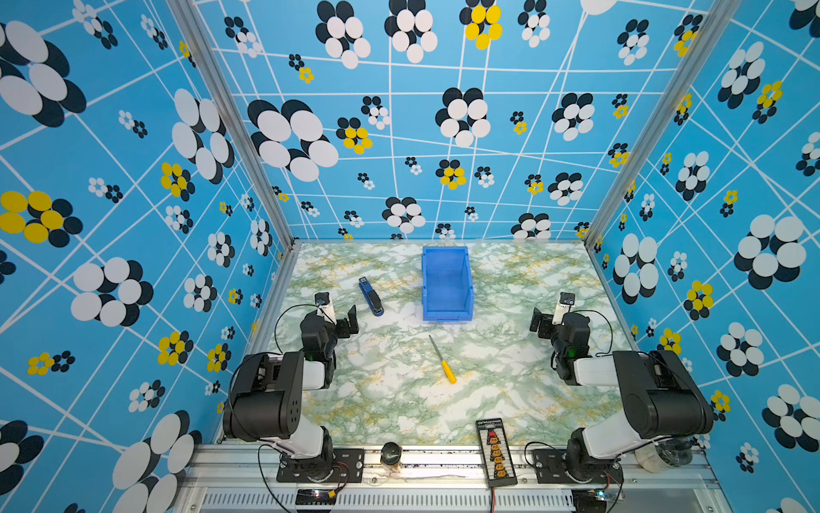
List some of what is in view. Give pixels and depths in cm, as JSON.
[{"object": "black round knob", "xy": [391, 452], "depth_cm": 68.1}]
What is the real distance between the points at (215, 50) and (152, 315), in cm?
64.7
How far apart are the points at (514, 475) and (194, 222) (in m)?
0.97
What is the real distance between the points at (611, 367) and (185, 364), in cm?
91.5
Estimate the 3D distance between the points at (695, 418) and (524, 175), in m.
0.79
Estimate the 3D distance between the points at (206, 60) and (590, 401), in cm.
130.5
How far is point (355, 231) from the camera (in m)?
1.23
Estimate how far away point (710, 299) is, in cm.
75.1
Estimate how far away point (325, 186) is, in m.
1.08
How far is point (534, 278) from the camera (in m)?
1.11
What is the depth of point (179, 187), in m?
0.71
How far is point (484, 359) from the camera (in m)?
0.93
